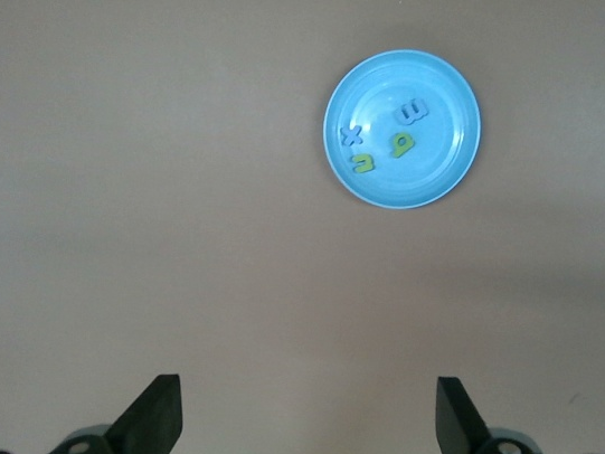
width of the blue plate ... 20.0 centimeters
